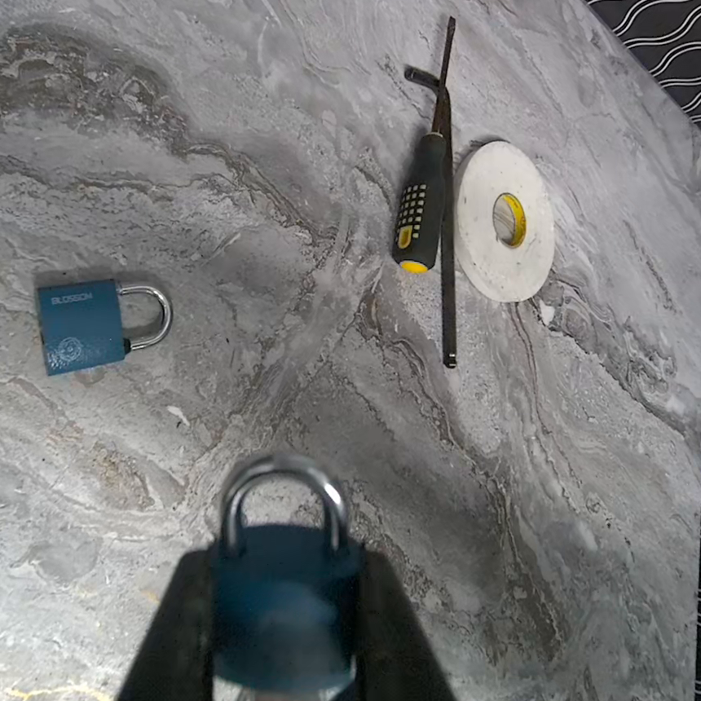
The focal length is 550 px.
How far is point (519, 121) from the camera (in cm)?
47.2
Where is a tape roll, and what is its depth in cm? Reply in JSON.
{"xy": [506, 237], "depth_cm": 44.1}
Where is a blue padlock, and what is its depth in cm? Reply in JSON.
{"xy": [77, 309], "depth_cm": 24.9}
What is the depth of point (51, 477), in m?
0.250
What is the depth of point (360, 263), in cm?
36.0
